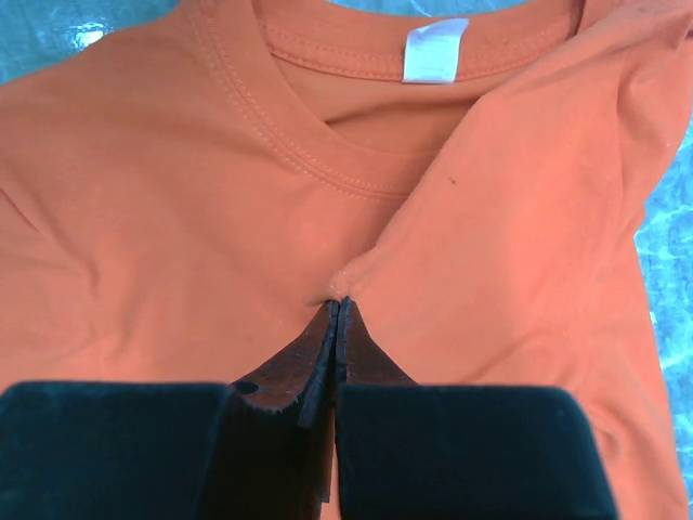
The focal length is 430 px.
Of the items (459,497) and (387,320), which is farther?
(387,320)

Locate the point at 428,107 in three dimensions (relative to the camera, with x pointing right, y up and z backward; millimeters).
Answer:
(35, 72, -203)

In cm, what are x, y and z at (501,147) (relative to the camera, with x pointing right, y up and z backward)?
(6.7, 5.0, -19.5)

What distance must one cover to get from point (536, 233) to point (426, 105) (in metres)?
0.083

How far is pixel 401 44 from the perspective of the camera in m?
0.196

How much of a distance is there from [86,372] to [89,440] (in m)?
0.199

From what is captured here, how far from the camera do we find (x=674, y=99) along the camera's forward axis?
20.8 cm

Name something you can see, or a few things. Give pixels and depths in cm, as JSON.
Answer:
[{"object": "collar", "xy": [325, 163], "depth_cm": 19.8}]

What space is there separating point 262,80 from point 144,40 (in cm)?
4.8

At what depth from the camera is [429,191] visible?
0.621 ft

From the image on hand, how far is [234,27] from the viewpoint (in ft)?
0.567

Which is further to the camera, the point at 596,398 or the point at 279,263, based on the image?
the point at 596,398

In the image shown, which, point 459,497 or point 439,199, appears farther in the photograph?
point 439,199

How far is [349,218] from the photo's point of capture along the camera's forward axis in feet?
0.676

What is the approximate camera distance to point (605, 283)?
9.18 inches

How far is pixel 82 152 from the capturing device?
0.183 m

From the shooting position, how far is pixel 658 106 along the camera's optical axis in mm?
206
